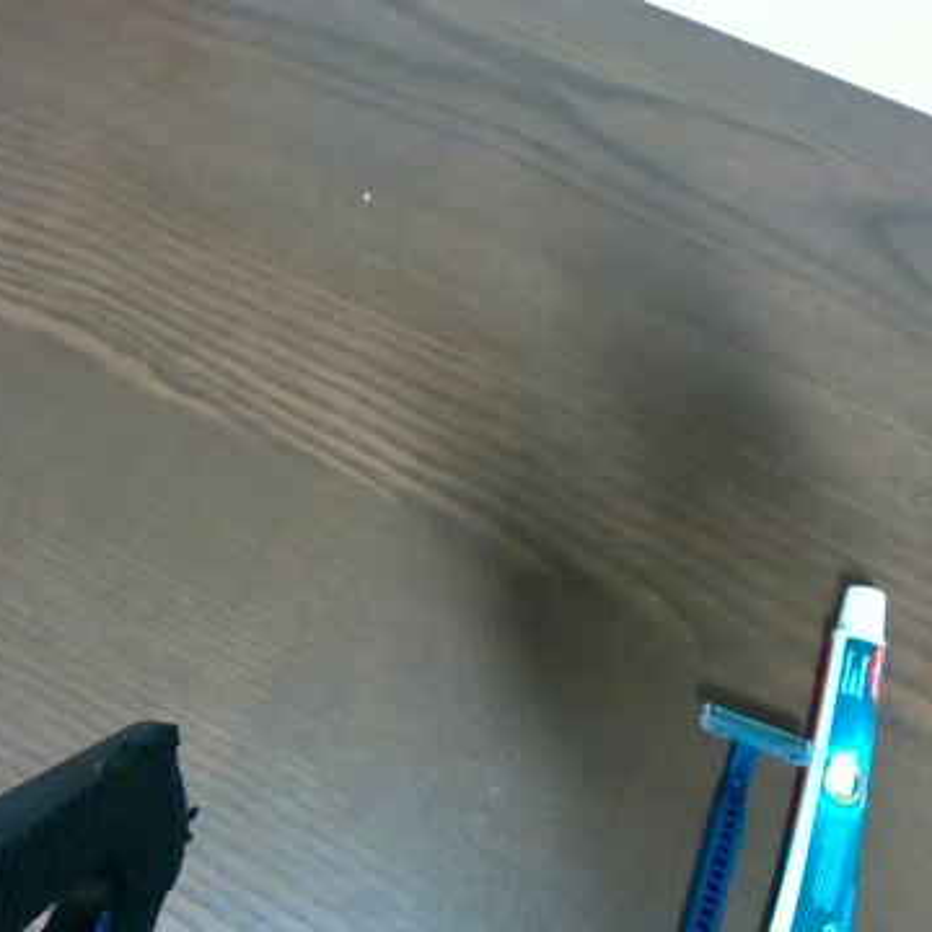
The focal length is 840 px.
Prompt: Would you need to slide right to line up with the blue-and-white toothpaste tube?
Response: Yes.

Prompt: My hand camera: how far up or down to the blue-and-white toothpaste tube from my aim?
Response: In end-effector coordinates, the vertical delta from the gripper's pointing axis to the blue-and-white toothpaste tube is 19.8 cm down.

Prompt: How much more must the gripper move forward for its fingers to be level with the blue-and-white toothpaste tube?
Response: Along the tool axis, the blue-and-white toothpaste tube sits beyond the tool tip by 13.3 cm.

